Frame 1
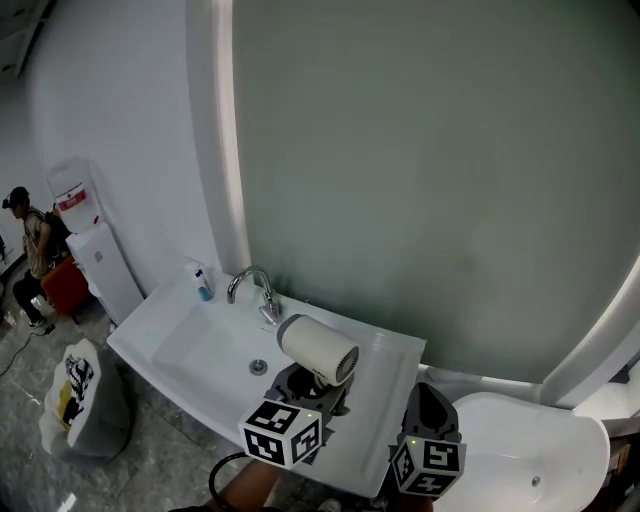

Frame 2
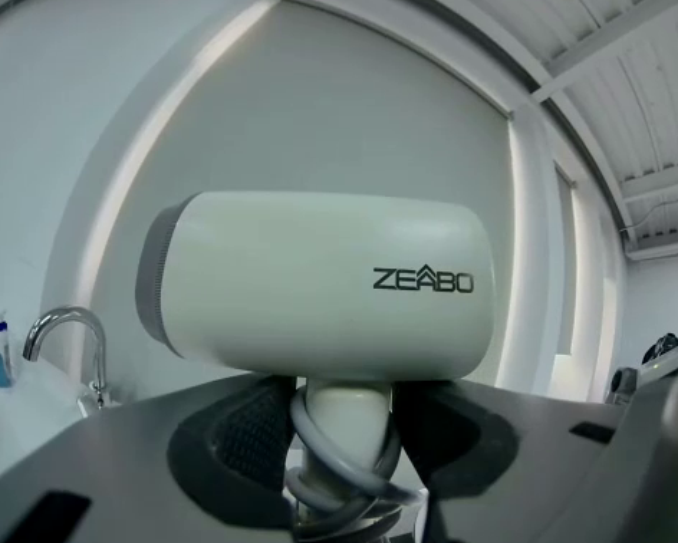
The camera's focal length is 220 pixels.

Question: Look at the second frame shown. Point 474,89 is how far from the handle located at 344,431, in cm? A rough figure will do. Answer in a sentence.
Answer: Point 474,89 lies at a distance from the handle located at 344,431 of about 167 cm.

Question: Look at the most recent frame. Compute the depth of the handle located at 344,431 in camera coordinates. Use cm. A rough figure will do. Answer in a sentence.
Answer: Seen from the camera, the handle located at 344,431 lies at a depth of 7 cm.

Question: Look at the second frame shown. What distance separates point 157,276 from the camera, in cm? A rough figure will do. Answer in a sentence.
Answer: The camera is separated from point 157,276 by 6 cm.

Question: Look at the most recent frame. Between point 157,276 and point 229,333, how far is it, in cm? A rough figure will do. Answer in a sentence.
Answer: The segment joining point 229,333 and point 157,276 has a length of 3 cm.

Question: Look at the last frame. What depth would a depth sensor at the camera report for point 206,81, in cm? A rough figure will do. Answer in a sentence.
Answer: Looking through the camera, point 206,81 is about 51 cm away.

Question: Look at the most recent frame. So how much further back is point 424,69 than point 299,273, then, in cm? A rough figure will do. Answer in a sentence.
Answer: The depth offset of point 424,69 relative to point 299,273 is 75 cm.

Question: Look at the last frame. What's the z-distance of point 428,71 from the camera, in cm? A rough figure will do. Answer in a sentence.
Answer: The scene depth at point 428,71 is 83 cm.

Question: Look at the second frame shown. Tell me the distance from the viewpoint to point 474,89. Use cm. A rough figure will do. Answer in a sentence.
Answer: The range from the camera to point 474,89 is 94 cm.

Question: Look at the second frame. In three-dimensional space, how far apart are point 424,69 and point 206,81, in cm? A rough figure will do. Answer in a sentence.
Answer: A string stretched from point 424,69 to point 206,81 would measure 102 cm.

